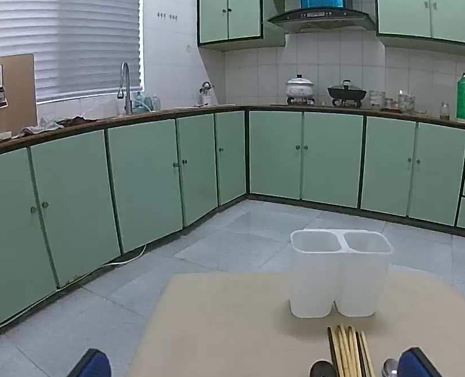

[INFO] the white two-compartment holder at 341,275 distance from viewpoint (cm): 47
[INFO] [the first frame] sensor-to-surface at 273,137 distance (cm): 269
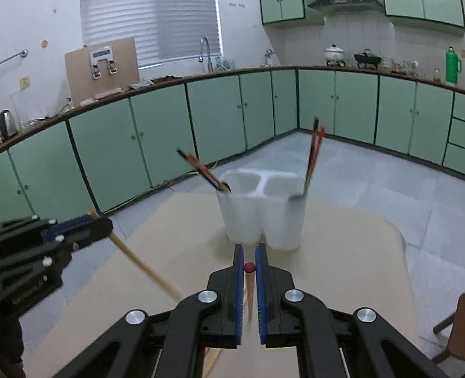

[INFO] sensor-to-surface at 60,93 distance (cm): 135
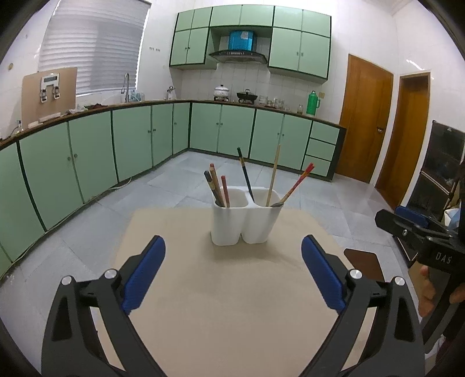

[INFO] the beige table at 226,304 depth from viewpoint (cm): 27
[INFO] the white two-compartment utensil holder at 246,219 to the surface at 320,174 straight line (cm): 215
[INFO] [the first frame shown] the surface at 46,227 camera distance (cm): 140
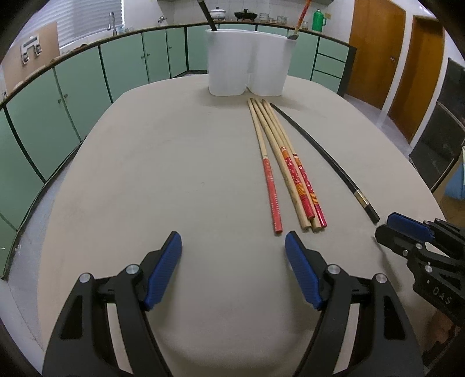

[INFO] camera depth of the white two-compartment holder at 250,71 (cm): 26
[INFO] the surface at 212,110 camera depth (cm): 24
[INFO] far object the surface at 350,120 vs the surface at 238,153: surface at 350,120
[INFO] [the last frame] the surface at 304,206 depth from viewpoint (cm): 14
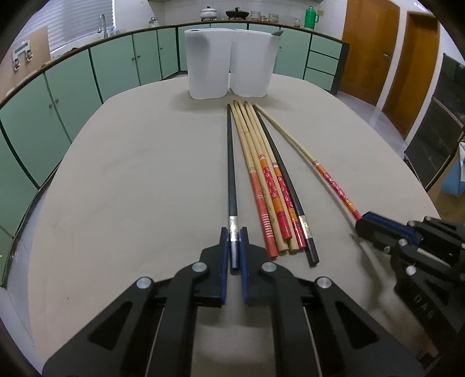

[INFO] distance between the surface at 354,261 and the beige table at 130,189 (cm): 21
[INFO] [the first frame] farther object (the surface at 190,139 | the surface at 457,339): surface at 190,139
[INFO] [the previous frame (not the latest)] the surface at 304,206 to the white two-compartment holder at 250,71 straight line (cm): 25
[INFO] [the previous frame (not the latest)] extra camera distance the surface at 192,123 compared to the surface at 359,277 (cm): 15
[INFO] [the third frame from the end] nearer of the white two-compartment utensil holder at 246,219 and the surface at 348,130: white two-compartment utensil holder at 246,219
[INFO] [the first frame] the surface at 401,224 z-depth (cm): 226
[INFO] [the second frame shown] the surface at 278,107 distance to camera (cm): 225
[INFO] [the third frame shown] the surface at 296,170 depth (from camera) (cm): 227
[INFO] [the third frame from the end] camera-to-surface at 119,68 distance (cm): 139
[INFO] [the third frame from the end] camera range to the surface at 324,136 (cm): 195
